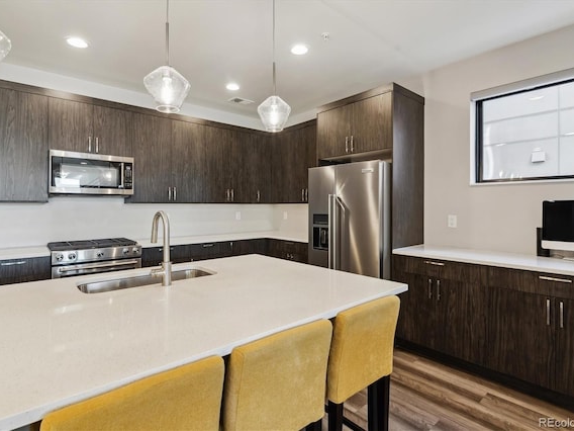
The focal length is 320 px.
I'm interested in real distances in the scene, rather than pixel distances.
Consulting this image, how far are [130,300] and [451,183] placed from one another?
10.0 feet

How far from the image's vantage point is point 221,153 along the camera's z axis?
14.3ft

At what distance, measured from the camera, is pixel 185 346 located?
0.96 m

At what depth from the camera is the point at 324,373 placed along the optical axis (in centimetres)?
125

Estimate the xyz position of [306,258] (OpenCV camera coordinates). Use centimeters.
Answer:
(24, 53, 398)

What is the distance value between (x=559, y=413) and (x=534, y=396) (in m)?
0.18

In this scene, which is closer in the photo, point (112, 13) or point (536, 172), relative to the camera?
point (112, 13)

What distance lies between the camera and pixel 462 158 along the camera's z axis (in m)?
3.18

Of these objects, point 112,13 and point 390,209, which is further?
point 390,209

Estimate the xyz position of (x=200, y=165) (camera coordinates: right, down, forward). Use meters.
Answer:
(-1.12, -0.64, 4.16)

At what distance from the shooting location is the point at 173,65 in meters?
3.18

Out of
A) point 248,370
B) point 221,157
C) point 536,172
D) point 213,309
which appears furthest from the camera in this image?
point 221,157

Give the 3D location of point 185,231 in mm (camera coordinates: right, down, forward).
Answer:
(-1383, 214, 4380)

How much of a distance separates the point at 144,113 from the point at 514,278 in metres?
3.88

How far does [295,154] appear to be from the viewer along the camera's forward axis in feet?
14.6

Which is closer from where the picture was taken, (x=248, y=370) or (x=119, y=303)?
(x=248, y=370)

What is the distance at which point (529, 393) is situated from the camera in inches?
91.3

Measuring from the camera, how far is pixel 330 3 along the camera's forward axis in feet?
7.30

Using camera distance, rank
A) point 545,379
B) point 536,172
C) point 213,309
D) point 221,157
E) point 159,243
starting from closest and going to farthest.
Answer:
point 213,309 < point 545,379 < point 536,172 < point 159,243 < point 221,157

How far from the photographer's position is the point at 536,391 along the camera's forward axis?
2.29 meters

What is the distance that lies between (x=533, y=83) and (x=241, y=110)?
133 inches

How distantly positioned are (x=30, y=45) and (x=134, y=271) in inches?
91.1

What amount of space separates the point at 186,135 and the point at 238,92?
0.84 m
